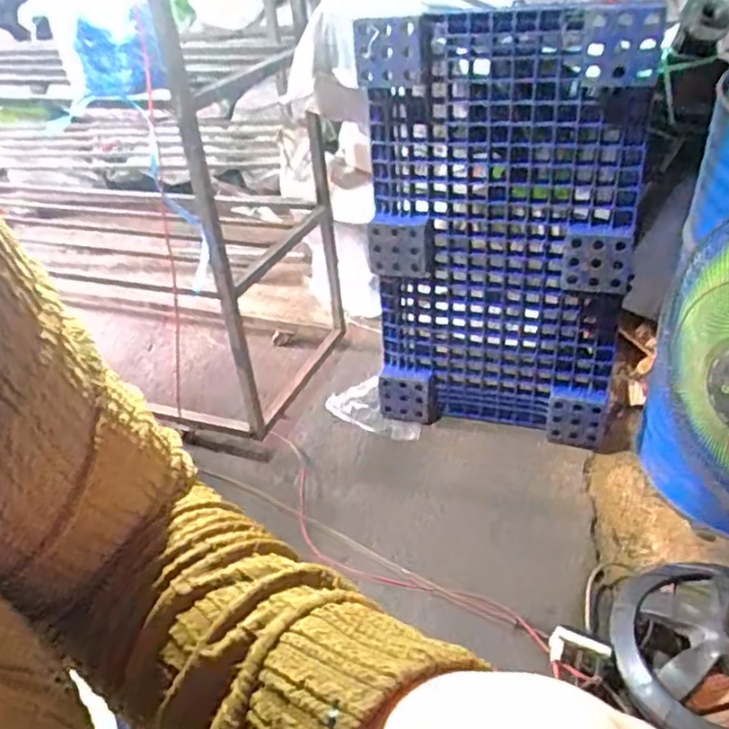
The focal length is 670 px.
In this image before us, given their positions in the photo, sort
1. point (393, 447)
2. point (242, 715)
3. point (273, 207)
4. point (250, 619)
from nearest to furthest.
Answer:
point (242, 715) → point (250, 619) → point (393, 447) → point (273, 207)

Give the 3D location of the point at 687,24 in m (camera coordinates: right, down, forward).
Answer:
(0.697, -0.733, 1.462)

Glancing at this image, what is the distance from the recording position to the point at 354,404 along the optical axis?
1.953m

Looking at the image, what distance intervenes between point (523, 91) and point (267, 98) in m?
1.286

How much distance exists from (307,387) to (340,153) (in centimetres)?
73.4

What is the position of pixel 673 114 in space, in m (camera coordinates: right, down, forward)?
(0.715, -0.578, 1.562)

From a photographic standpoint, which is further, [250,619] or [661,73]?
[661,73]

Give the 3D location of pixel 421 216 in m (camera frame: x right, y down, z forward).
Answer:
(0.142, -0.366, 1.680)

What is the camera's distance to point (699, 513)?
5.338 feet

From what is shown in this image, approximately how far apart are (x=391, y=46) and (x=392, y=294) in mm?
602

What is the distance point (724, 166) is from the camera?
1.334 m

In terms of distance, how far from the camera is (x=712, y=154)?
1382mm

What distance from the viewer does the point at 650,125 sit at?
1598 millimetres

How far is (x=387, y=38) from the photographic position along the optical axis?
1.402 metres

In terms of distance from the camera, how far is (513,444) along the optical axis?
1.838 m

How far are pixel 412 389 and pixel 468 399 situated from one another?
16.1 centimetres

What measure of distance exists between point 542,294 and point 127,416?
1544 mm

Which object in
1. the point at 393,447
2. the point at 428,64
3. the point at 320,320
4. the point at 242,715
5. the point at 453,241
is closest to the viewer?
the point at 242,715

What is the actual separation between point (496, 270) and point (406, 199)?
0.288 metres

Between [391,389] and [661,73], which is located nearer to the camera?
[661,73]

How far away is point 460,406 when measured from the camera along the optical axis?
1912 mm

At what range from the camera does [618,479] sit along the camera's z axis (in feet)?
5.647

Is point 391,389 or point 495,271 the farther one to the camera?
point 391,389
